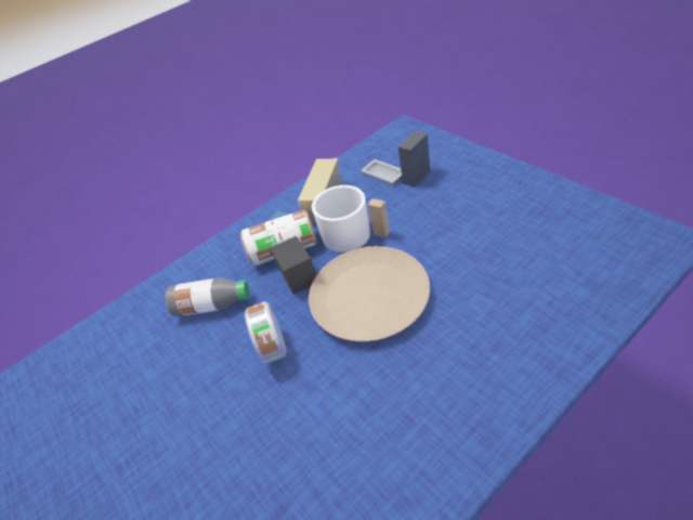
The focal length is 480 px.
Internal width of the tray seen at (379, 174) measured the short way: 33 mm
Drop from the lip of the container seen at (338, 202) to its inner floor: 75 mm
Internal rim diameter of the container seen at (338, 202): 84 mm
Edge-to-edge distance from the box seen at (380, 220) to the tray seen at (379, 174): 119 mm
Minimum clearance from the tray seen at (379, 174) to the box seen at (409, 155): 7 mm
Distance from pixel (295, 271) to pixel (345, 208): 182 mm
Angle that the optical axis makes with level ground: 45 deg
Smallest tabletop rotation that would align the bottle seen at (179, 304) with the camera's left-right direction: 3 deg
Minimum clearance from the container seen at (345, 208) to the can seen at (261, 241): 10 mm
